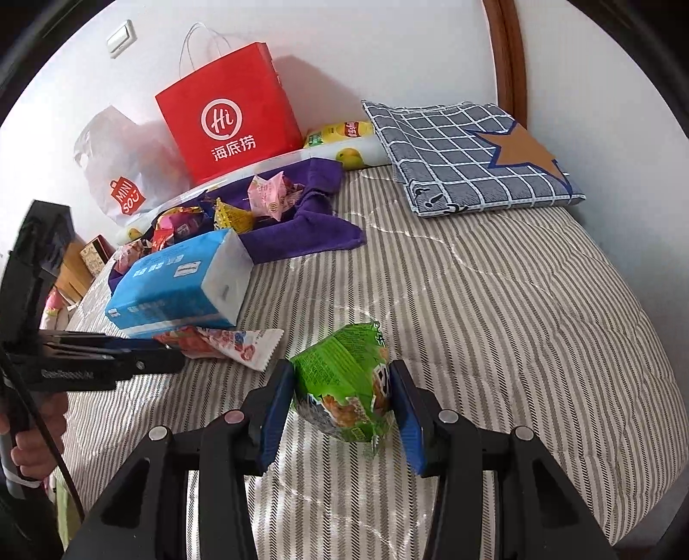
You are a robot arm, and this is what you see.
Input: Give me the depth of the spot at pixel <330, 405>.
A. 4 inches
B. 2 inches
C. 3 inches
D. 1 inch
Output: A
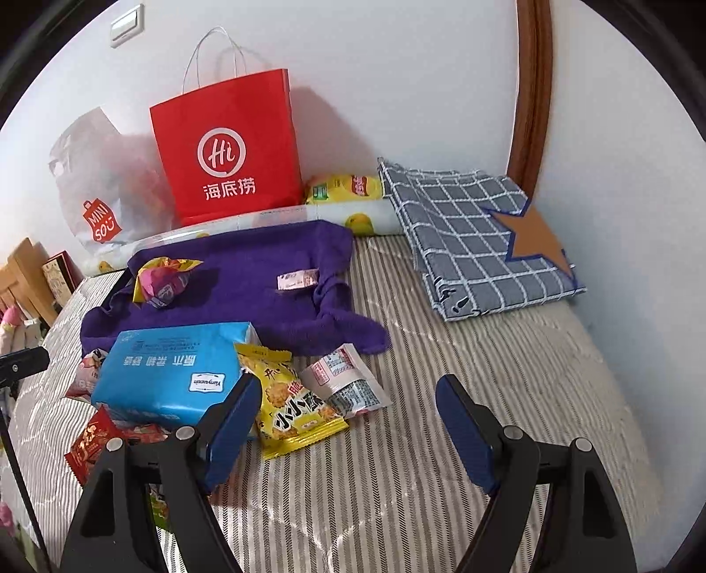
Input: Give me the depth of the spot at pixel <389, 248>.
A. 15 inches
B. 32 inches
C. 8 inches
D. 4 inches
Output: A
